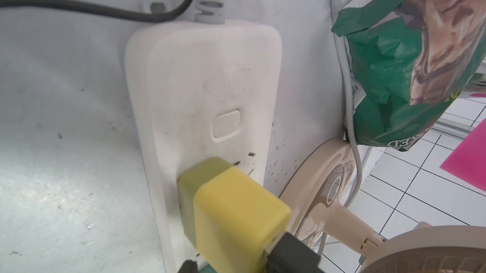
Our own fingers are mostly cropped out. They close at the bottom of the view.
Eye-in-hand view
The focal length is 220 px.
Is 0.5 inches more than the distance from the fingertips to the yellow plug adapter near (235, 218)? No
